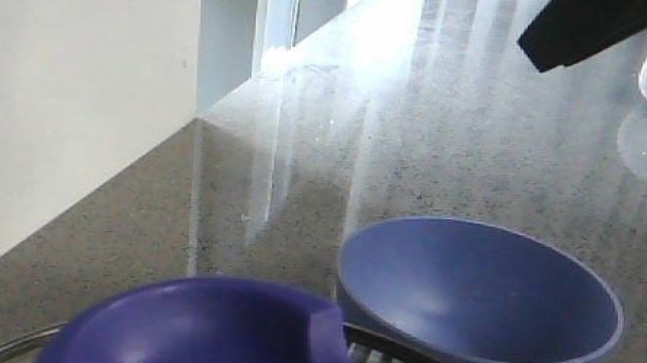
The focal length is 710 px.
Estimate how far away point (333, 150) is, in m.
0.72
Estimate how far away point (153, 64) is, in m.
0.65
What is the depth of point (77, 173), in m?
0.57
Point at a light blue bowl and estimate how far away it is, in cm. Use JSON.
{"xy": [480, 295], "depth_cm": 45.8}
